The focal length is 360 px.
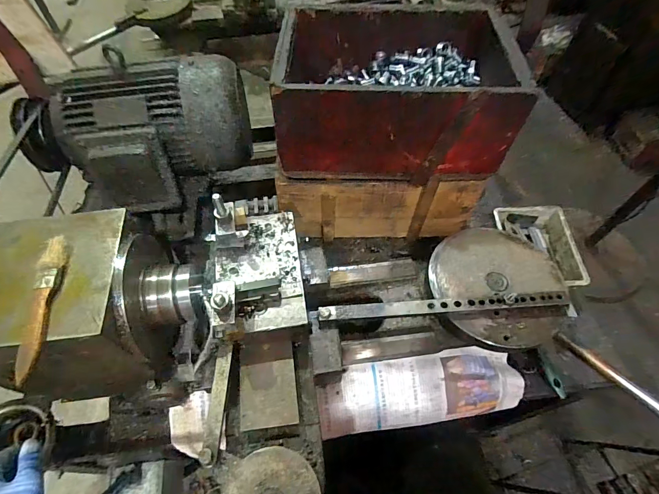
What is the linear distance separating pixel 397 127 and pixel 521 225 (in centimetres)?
37.3

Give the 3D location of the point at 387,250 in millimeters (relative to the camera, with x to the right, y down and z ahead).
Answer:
(114, 9, 723)

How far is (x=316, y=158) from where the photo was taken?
567 mm

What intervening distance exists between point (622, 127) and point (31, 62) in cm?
230.5

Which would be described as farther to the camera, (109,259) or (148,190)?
(148,190)

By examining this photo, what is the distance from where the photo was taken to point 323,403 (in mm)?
536

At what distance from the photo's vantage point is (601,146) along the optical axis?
1.873 meters

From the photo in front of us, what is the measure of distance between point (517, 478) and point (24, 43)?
1.670m

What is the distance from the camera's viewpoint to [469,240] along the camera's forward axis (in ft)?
1.822

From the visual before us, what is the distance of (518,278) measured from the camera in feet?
1.720

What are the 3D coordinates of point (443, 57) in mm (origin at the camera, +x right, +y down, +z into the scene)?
(187, -312, 623)

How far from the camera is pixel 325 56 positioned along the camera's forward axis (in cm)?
64.9

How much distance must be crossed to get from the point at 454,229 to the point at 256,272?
41.5 cm

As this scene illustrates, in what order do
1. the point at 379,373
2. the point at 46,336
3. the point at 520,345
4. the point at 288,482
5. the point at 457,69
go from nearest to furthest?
the point at 46,336 < the point at 288,482 < the point at 520,345 < the point at 379,373 < the point at 457,69

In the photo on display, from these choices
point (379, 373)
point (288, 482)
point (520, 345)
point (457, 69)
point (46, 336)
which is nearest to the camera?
point (46, 336)

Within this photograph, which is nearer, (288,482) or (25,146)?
(288,482)

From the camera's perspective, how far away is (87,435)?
20.84 inches

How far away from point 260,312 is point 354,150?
0.937 ft

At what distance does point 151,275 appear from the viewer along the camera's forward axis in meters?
0.394

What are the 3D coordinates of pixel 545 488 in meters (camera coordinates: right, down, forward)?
(0.664, 0.748, 1.101)

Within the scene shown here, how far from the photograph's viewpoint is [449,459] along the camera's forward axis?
568 mm

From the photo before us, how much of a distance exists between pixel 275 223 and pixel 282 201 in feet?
0.456

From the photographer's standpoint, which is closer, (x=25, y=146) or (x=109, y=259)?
(x=109, y=259)
